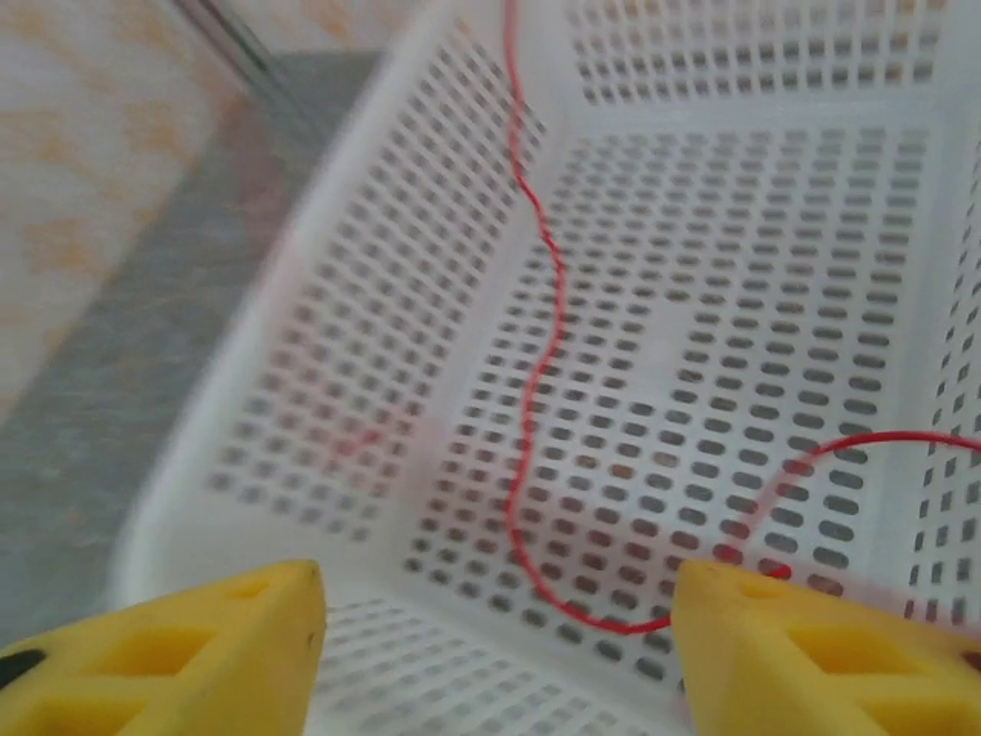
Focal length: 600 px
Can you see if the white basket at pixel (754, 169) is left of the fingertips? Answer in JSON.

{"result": false}

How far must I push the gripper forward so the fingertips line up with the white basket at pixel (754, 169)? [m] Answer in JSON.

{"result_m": 0.229}

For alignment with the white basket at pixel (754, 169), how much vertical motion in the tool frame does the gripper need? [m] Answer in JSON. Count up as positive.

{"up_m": 0.031}

